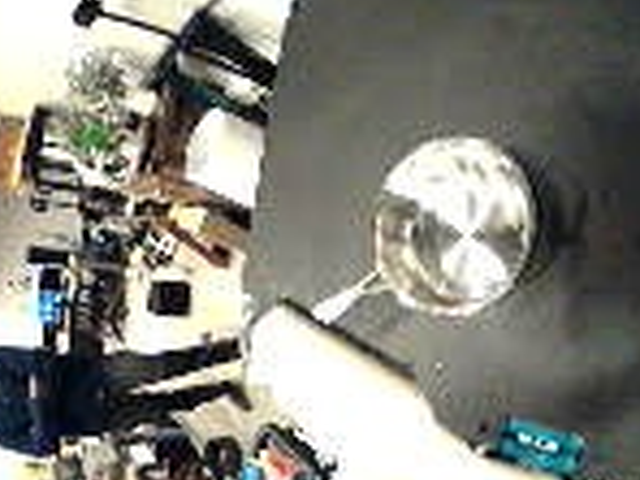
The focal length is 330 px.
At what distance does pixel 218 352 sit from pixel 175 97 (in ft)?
4.664

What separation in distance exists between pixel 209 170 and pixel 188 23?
51.7 centimetres

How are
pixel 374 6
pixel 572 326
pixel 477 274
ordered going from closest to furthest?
pixel 572 326 < pixel 477 274 < pixel 374 6

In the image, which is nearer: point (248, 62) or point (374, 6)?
point (374, 6)

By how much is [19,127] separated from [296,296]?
254.4cm

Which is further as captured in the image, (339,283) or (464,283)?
(339,283)

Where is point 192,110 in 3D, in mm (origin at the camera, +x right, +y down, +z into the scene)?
(-564, -597, 1382)

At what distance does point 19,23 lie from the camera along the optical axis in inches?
32.49

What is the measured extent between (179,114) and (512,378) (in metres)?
1.484

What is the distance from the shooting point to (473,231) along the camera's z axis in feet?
1.284

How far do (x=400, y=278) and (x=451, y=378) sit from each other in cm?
14.0

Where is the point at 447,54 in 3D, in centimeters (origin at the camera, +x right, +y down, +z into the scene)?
(20.1, -28.3, 46.1)

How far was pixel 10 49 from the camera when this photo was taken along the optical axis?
3.194 feet

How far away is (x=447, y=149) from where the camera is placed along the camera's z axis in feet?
1.155

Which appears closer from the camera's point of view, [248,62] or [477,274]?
[477,274]

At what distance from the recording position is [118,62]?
1.187m

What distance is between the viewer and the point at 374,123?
0.543 m

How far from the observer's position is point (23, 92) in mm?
1405

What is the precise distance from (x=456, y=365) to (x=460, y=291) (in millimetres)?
90

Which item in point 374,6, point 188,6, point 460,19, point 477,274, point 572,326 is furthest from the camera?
point 188,6

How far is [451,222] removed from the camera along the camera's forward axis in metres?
0.411

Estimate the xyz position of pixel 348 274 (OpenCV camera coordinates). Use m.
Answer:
(0.046, 0.055, 0.528)

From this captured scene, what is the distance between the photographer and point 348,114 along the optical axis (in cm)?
59.0
